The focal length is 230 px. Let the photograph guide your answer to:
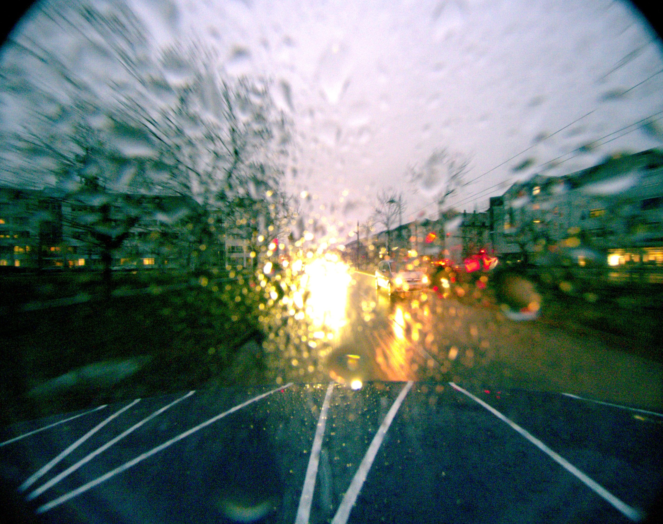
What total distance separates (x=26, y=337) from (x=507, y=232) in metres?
64.6

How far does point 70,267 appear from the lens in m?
53.9

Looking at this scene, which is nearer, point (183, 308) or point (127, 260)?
point (183, 308)

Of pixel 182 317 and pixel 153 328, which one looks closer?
pixel 153 328

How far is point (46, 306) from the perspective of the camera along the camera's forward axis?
8.65m

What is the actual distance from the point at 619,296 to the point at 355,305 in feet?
33.2

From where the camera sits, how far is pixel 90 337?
4900mm

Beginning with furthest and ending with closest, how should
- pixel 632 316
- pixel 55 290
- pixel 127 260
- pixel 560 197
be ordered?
pixel 127 260 → pixel 560 197 → pixel 55 290 → pixel 632 316

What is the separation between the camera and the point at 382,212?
21.4 meters

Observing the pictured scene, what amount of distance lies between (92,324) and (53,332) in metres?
0.64

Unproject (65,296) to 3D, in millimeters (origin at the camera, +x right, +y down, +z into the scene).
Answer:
(-12541, 1520, 10942)

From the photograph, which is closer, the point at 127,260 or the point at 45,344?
the point at 45,344

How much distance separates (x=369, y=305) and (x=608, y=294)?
9712mm

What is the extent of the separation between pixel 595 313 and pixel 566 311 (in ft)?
2.24

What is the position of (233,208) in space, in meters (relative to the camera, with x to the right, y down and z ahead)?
(-4.75, -2.67, 11.14)

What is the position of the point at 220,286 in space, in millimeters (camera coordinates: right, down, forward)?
(-7079, 1411, 14728)

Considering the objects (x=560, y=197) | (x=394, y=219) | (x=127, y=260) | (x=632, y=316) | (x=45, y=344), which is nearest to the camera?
(x=45, y=344)

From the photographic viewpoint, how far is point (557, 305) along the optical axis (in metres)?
7.27

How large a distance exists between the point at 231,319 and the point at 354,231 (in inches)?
1272

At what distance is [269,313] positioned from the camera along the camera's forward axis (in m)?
7.30

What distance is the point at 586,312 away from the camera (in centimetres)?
637

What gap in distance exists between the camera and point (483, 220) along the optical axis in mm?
23271

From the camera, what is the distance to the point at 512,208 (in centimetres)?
4512
